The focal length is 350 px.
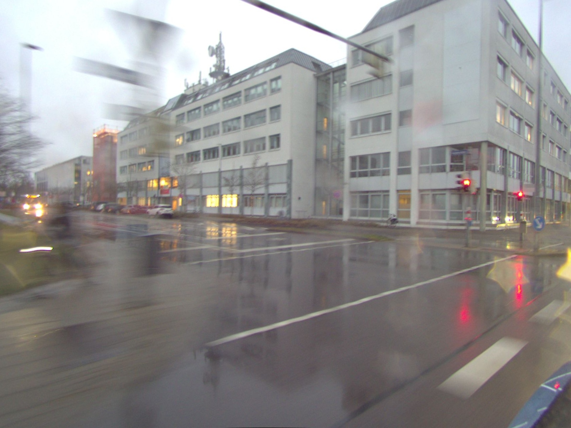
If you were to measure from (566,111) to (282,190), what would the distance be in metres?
40.2

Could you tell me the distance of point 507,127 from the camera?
30661 millimetres

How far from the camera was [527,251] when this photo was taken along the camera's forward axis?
1376 cm

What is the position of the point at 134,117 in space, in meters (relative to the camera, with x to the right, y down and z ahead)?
(-2.46, -1.51, 5.62)

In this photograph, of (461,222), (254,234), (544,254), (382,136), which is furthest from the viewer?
(382,136)

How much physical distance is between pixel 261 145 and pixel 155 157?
106ft

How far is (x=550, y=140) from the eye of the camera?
43.1 meters

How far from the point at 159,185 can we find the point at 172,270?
64345mm

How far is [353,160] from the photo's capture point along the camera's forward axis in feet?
123

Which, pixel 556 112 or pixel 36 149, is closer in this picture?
pixel 36 149

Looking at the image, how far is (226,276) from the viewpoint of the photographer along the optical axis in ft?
172

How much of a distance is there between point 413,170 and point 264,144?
75.1 ft

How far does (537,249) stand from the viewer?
1438cm

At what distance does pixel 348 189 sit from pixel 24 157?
27.6m

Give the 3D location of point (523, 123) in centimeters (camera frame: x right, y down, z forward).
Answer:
(2302, -850, 3547)

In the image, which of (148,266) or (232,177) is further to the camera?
(232,177)

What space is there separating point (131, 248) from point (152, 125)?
8137mm

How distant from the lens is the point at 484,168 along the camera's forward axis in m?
28.1

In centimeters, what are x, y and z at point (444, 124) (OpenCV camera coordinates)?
(1321, -717, 3013)

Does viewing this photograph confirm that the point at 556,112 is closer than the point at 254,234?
No

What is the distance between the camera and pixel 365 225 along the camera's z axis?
99.5 feet

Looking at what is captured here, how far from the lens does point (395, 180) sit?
109ft

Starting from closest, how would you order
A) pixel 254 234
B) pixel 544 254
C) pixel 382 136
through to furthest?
1. pixel 544 254
2. pixel 254 234
3. pixel 382 136
